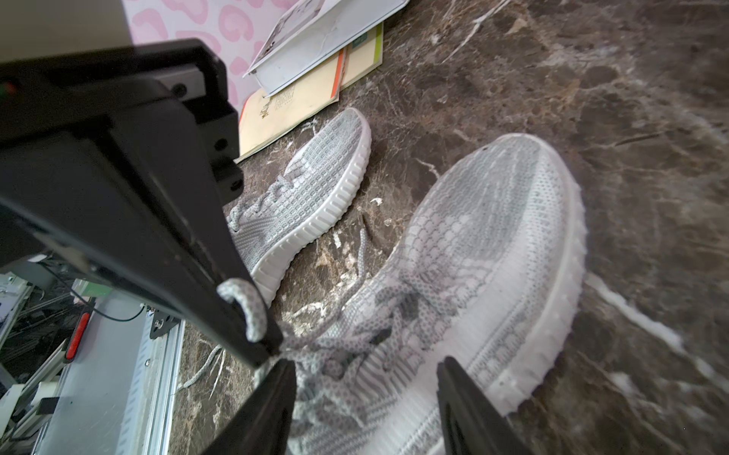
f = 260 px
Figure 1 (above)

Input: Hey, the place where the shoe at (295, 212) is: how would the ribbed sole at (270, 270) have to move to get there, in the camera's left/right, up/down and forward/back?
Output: 2.6 cm to the right, 5.1 cm up, 1.0 cm back.
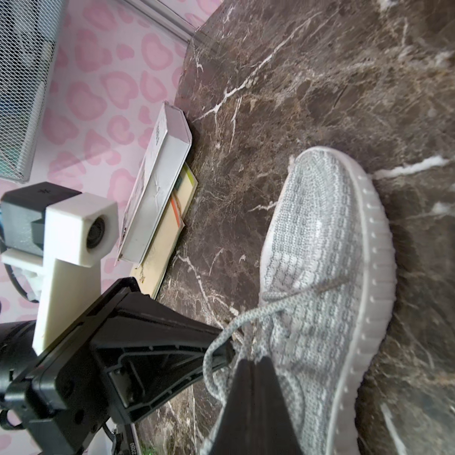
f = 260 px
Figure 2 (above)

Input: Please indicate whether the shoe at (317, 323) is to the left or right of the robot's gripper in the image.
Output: Right.
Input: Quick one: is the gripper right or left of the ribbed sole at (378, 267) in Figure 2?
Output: Left.
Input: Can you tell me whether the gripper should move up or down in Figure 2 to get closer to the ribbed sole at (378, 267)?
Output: Up.
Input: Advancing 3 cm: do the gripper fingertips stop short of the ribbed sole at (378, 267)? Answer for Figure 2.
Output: Yep.
